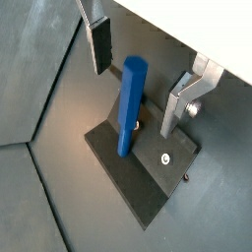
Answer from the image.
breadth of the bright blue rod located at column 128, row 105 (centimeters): 2
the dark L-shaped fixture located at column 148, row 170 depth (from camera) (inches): 8
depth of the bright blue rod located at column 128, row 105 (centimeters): 15
